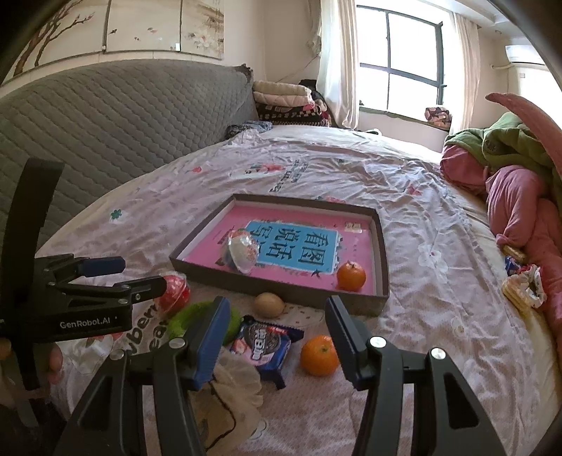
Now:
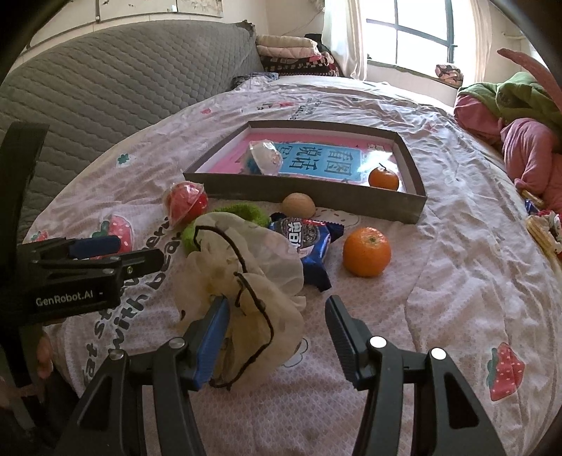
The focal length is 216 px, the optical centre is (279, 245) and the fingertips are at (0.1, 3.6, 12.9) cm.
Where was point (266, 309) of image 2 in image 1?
[230, 408]
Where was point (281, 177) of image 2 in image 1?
[256, 272]
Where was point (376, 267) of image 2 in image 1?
[325, 371]
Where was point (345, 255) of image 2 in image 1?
[301, 356]
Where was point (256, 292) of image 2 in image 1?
[223, 398]
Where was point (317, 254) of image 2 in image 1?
[276, 362]
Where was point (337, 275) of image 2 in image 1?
[294, 373]
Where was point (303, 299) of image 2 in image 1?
[261, 398]
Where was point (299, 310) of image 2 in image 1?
[256, 407]
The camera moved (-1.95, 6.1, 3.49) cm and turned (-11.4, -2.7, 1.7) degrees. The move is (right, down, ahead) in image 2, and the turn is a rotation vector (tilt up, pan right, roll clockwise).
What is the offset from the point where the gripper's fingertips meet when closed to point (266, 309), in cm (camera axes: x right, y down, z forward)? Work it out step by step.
Match in image 1: (230, 408)
Lens distortion: too large to triangulate
Depth by eye ≈ 11.0 cm
Right of the camera = (x − centre x) × depth ÷ focal length = (266 − 279) × 11.0 ÷ 216 = -0.7 cm
Down from the camera = (y − centre y) × depth ÷ focal length = (309 − 245) × 11.0 ÷ 216 = 3.3 cm
From the fingertips = (right, down, depth) − fingertips = (-0.7, 3.3, 11.0) − (0.1, 3.6, 12.9) = (-0.8, -0.3, -1.9) cm
Would closing now pinch that exact spot? yes
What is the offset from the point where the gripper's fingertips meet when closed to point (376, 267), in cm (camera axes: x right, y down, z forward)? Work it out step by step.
Match in image 1: (325, 371)
Lens distortion: too large to triangulate
Depth by eye ≈ 15.1 cm
Right of the camera ≈ 7.3 cm
Down from the camera ≈ 1.7 cm
From the fingertips = (right, down, depth) − fingertips = (7.3, 1.7, 15.1) − (0.1, 3.6, 12.9) = (7.2, -1.9, 2.2) cm
Would closing now pinch that exact spot? no
